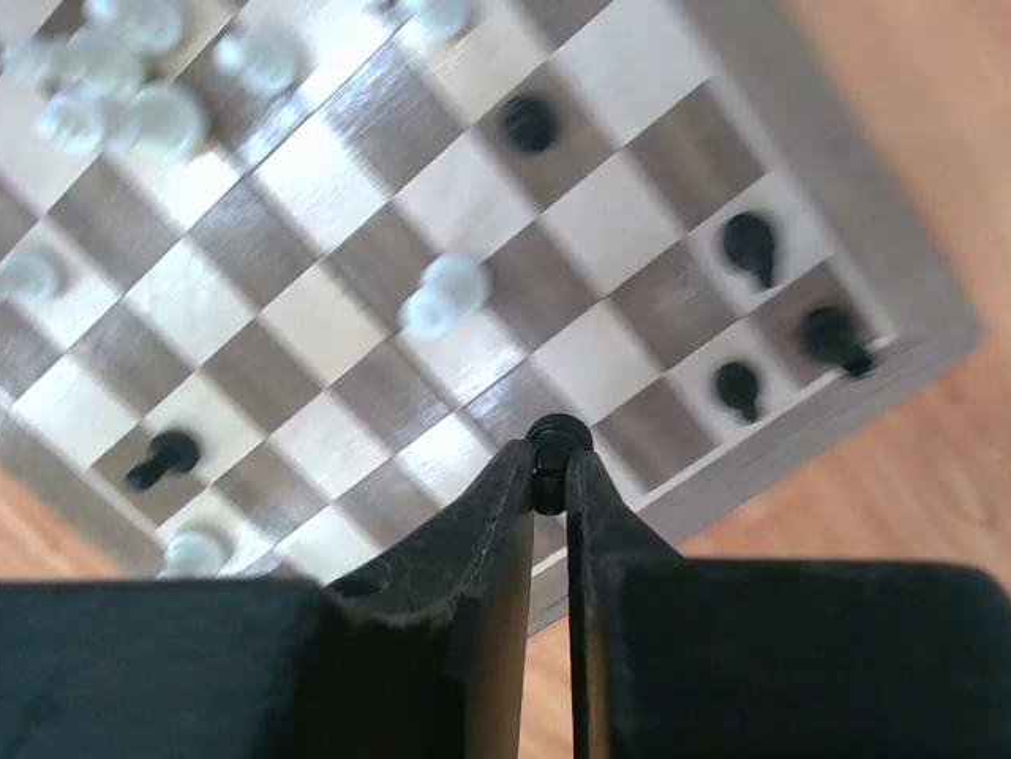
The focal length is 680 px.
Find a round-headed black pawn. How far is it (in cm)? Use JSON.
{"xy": [526, 117], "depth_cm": 18.0}
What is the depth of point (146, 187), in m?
0.197
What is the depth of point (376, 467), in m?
0.227
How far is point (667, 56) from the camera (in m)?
0.181
